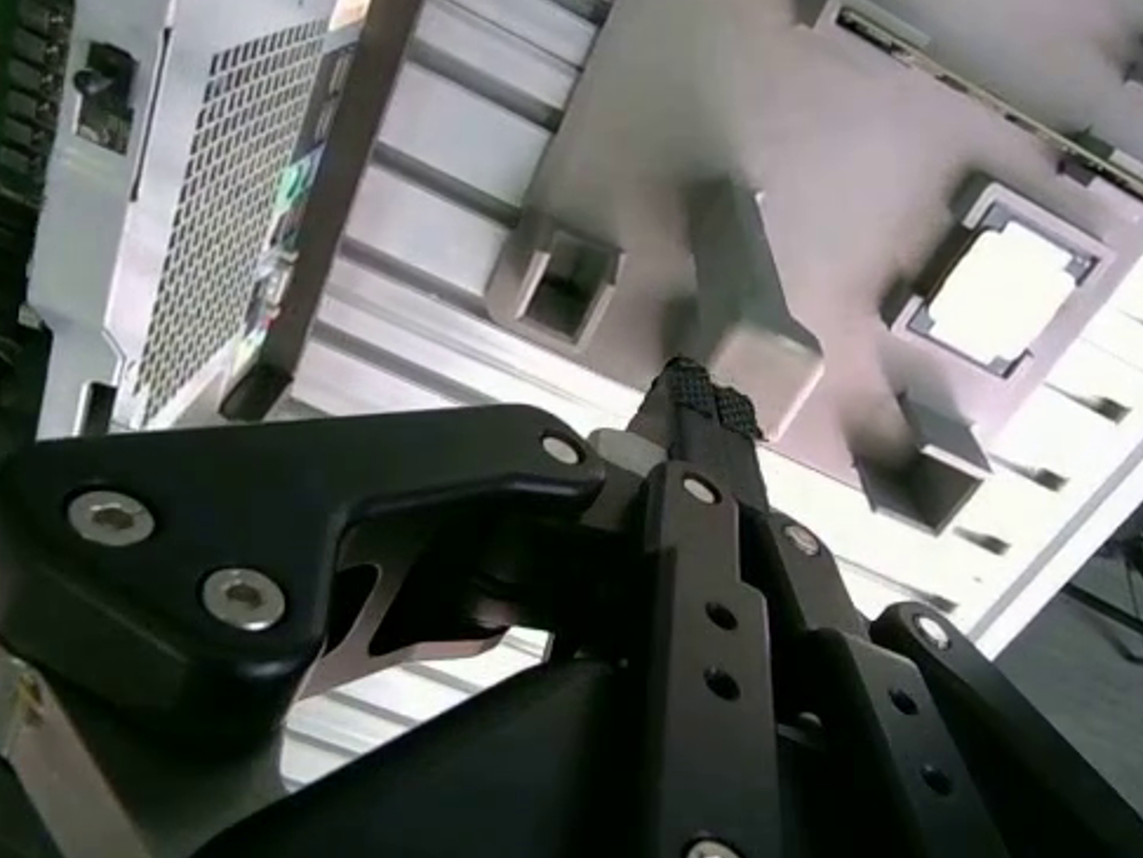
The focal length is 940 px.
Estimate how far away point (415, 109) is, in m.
0.339
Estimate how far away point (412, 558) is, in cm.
9.9
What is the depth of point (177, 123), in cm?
19.3
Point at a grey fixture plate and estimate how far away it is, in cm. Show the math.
Location: (709, 83)
Edges: (595, 47), (1119, 281)
Span in pixels = sqrt((1119 - 595)^2 + (281 - 47)^2) = 574 px
Physical span: about 21.6 cm
Depth = focal length * physical span / span in pixels = 940 * 21.6 / 574 = 35.4 cm
